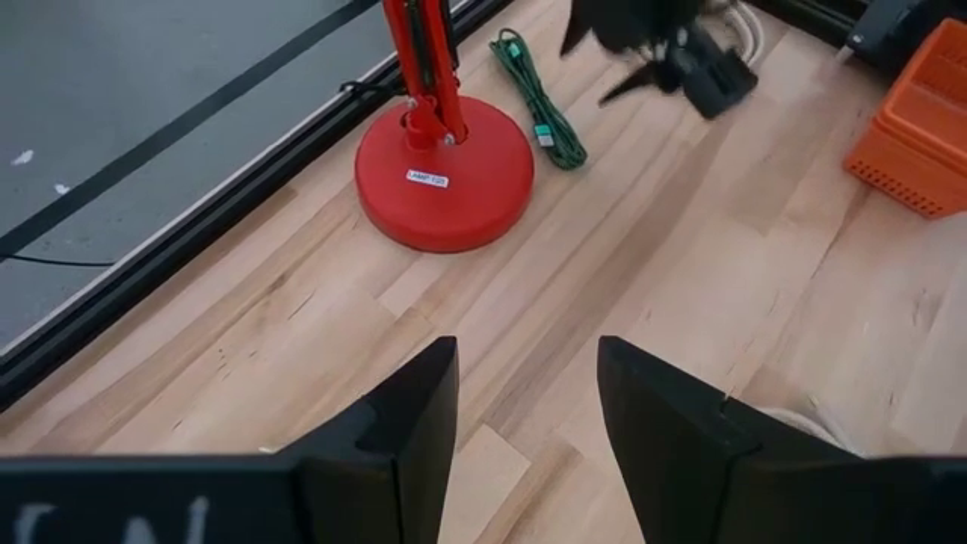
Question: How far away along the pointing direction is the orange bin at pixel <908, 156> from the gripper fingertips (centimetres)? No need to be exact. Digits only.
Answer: 30

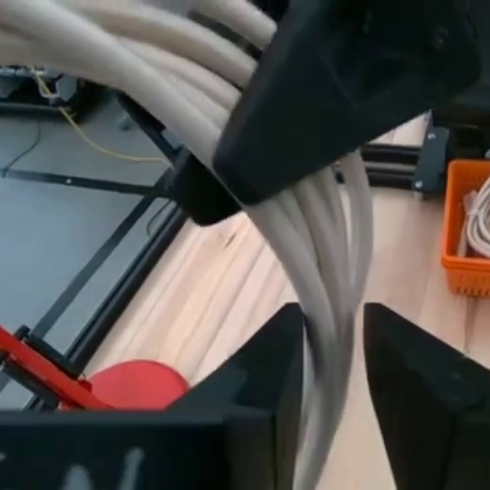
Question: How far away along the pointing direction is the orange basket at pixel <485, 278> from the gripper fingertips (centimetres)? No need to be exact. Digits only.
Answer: 30

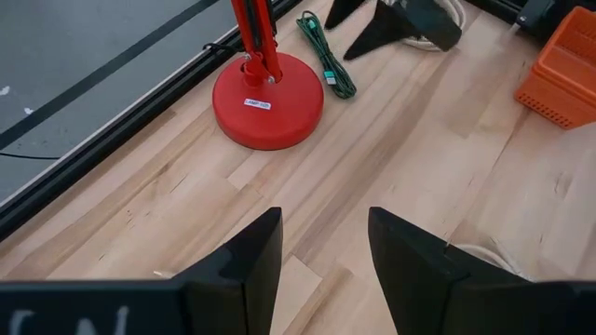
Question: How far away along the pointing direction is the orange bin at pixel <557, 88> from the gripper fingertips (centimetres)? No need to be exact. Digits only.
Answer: 30

